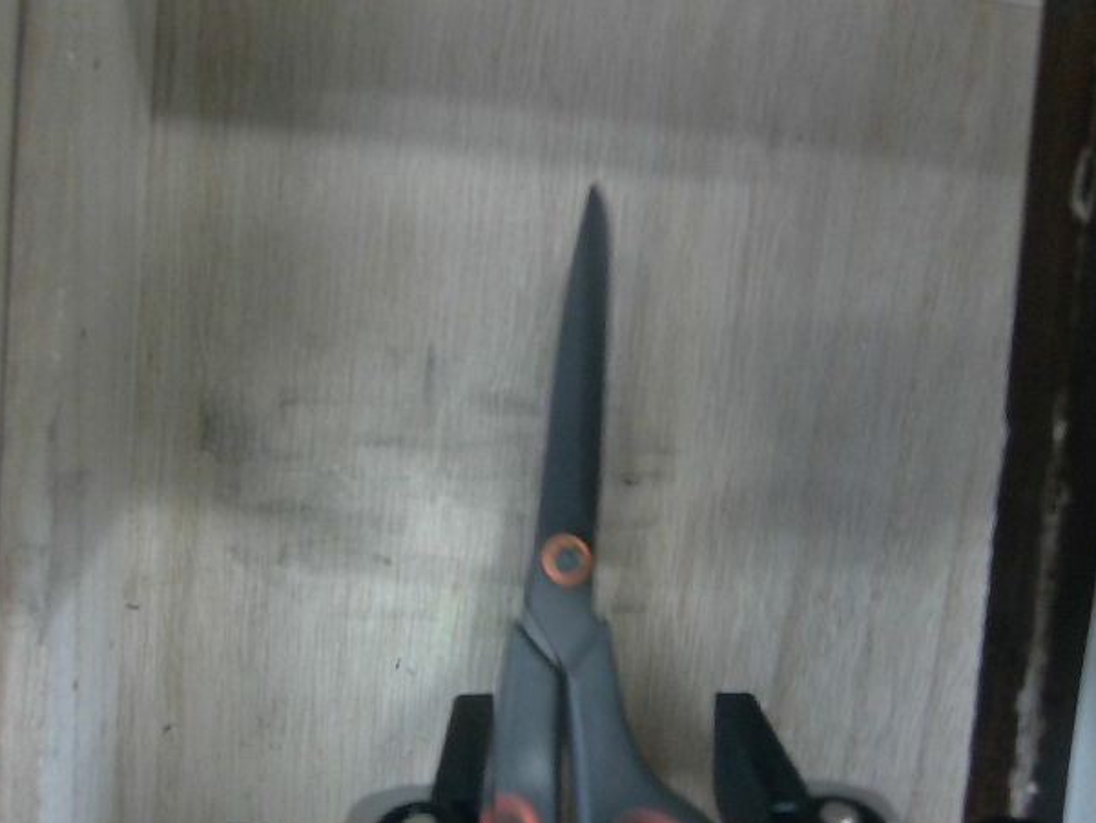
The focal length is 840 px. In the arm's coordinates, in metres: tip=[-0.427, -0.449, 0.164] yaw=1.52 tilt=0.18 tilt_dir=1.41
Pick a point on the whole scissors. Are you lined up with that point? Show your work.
Whole scissors: at (558, 657)
Going straight down, the gripper lands at: (591, 722)
Offset right in the picture ≈ -0.005 m
Offset up in the picture ≈ 0.011 m
Picture right, in the arm's axes = (cos(yaw), sin(yaw)) = (cos(1.52), sin(1.52)) = (0.051, 0.999)
Picture up, in the arm's axes = (-sin(yaw), cos(yaw)) = (-0.999, 0.051)
Move = offset right × picture right + offset up × picture up = -0.005 × (0.051, 0.999) + 0.011 × (-0.999, 0.051) = (-0.011, -0.004) m
New position = tip + move = (-0.427, -0.449) + (-0.011, -0.004) = (-0.438, -0.453) m
Distance to move = √((-0.011)² + (-0.004)²) = 0.012 m
Lined up (within 0.02 m)? 0.012 < 0.02, so yes
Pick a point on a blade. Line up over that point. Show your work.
Blade: at (571, 475)
Going straight down, the gripper lands at: (591, 722)
Offset right in the picture ≈ 0.004 m
Offset up in the picture ≈ 0.045 m
Picture right, in the arm's axes = (cos(yaw), sin(yaw)) = (cos(1.52), sin(1.52)) = (0.051, 0.999)
Picture up, in the arm's axes = (-sin(yaw), cos(yaw)) = (-0.999, 0.051)
Move = offset right × picture right + offset up × picture up = 0.004 × (0.051, 0.999) + 0.045 × (-0.999, 0.051) = (-0.045, 0.006) m
New position = tip + move = (-0.427, -0.449) + (-0.045, 0.006) = (-0.472, -0.443) m
Distance to move = √((-0.045)² + 0.006²) = 0.045 m
Lined up already (within 0.02 m)? 0.045 ≥ 0.02, so no
